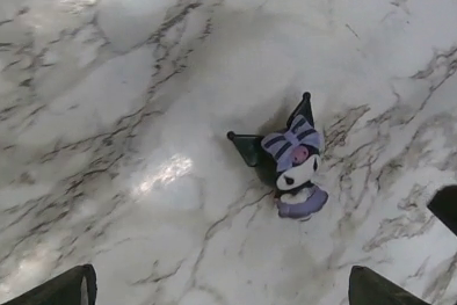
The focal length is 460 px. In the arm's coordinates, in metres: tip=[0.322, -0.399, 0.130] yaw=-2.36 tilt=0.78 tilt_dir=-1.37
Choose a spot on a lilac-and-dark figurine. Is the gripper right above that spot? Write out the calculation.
Lilac-and-dark figurine: pixel (284, 155)
Going straight down, the gripper lands at: (131, 211)
Offset right in the image ≈ 0.071 m
Offset up in the image ≈ 0.029 m
Image right, in the arm's axes = (cos(yaw), sin(yaw)) = (cos(-2.36), sin(-2.36)) = (-0.710, -0.704)
Image up, in the arm's axes = (-sin(yaw), cos(yaw)) = (0.704, -0.710)
Move = offset right * image right + offset up * image up = 0.071 * (-0.710, -0.704) + 0.029 * (0.704, -0.710) = (-0.030, -0.071) m
Goal = tip + move = (0.322, -0.399) + (-0.030, -0.071) = (0.292, -0.470) m
Length of the move = sqrt((-0.030)^2 + (-0.071)^2) = 0.077 m
Lined up (within 0.02 m)? 0.077 >= 0.02, so no
